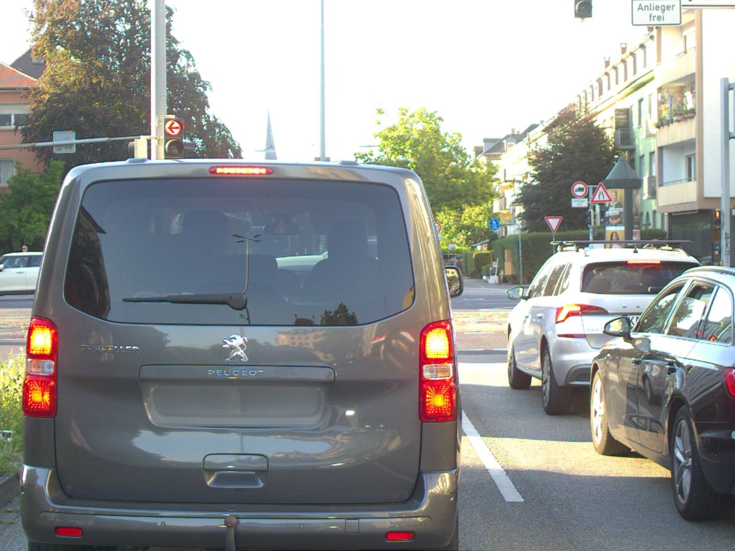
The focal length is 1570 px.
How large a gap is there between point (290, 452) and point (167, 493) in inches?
20.2

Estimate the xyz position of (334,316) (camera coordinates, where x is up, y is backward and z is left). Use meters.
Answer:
(-0.16, -6.29, 0.13)

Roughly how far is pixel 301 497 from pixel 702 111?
64.1 metres

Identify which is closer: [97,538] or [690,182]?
[97,538]

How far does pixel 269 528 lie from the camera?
6.19 m

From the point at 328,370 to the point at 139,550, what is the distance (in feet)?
3.37

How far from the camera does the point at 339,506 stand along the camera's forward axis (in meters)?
6.26

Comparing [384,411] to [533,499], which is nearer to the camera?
[384,411]

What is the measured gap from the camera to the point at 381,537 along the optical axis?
6.17 metres

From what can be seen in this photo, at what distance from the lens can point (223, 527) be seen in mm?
6145

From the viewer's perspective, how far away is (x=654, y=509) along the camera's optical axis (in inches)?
369

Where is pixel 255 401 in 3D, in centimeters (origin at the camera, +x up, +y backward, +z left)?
(-50, -624, 45)

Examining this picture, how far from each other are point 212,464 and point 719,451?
3223mm

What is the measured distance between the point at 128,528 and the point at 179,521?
208mm

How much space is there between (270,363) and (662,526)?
355 cm

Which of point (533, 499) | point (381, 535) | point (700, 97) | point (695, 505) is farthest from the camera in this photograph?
point (700, 97)

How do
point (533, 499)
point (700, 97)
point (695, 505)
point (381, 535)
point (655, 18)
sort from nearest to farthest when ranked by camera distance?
point (381, 535), point (695, 505), point (533, 499), point (655, 18), point (700, 97)

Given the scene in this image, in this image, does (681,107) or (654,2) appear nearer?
(654,2)

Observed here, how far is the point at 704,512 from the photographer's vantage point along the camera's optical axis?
862cm

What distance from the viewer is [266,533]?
243 inches

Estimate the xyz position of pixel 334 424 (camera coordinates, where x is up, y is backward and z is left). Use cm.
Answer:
(-59, -629, 13)

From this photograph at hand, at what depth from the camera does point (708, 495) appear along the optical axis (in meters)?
8.62

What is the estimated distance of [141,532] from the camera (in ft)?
20.2
